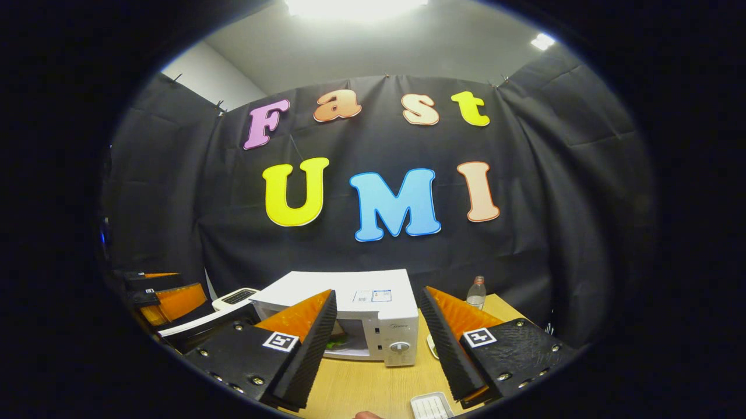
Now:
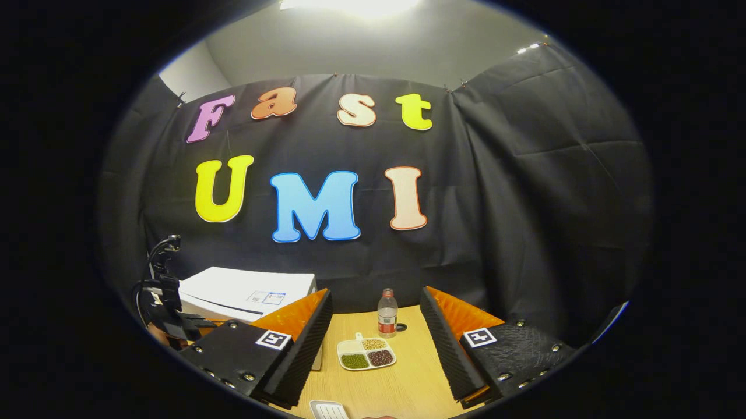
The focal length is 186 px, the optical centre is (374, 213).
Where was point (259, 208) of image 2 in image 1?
[338, 209]
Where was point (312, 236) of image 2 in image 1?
[396, 233]
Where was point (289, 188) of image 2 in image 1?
[370, 188]
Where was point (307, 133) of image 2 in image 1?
[378, 133]
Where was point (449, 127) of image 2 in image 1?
[504, 121]
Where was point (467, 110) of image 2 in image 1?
[517, 105]
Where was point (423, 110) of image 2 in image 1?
[478, 107]
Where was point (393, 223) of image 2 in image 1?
[470, 216]
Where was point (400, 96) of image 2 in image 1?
[454, 94]
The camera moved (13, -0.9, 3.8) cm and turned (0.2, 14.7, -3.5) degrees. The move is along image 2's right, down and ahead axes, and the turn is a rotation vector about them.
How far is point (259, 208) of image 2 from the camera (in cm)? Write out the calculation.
Same point in image 1: (338, 209)
Lens distortion: too large to triangulate
Estimated depth ~ 59.3 cm
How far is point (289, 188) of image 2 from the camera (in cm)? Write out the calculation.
Same point in image 1: (370, 188)
Lens distortion: too large to triangulate
Estimated depth ~ 62.6 cm
